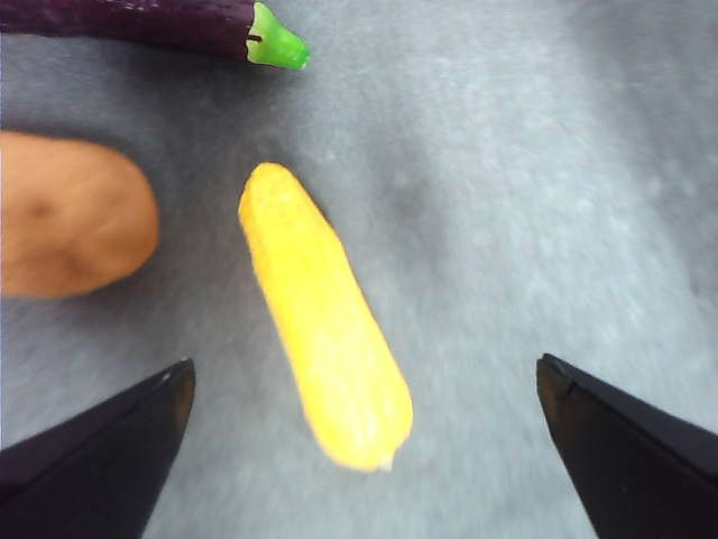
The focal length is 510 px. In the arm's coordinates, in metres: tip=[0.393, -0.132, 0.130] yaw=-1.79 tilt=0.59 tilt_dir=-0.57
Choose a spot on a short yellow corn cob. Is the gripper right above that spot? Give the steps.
Short yellow corn cob: at (322, 313)
Where the gripper would land: (327, 371)
Offset right in the picture: about -0.002 m
Offset up in the picture: about 0.023 m
Picture right, in the arm's axes = (cos(yaw), sin(yaw)) = (cos(-1.79), sin(-1.79)) = (-0.217, -0.976)
Picture up, in the arm's axes = (-sin(yaw), cos(yaw)) = (0.976, -0.217)
Move = offset right * picture right + offset up * picture up = -0.002 * (-0.217, -0.976) + 0.023 * (0.976, -0.217) = (0.023, -0.003) m
Goal = tip + move = (0.393, -0.132) + (0.023, -0.003) = (0.416, -0.135) m
Distance to move = sqrt(0.023^2 + (-0.003)^2) = 0.023 m
Lined up (within 0.02 m)? 0.023 >= 0.02, so no
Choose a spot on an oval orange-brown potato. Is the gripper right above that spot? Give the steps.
Oval orange-brown potato: at (67, 215)
Where the gripper would land: (327, 371)
Offset right in the picture: about -0.094 m
Offset up in the picture: about 0.055 m
Picture right, in the arm's axes = (cos(yaw), sin(yaw)) = (cos(-1.79), sin(-1.79)) = (-0.217, -0.976)
Picture up, in the arm's axes = (-sin(yaw), cos(yaw)) = (0.976, -0.217)
Move = offset right * picture right + offset up * picture up = -0.094 * (-0.217, -0.976) + 0.055 * (0.976, -0.217) = (0.074, 0.080) m
Goal = tip + move = (0.393, -0.132) + (0.074, 0.080) = (0.467, -0.052) m
Distance to move = sqrt(0.074^2 + 0.080^2) = 0.109 m
Lined up (within 0.02 m)? 0.109 >= 0.02, so no
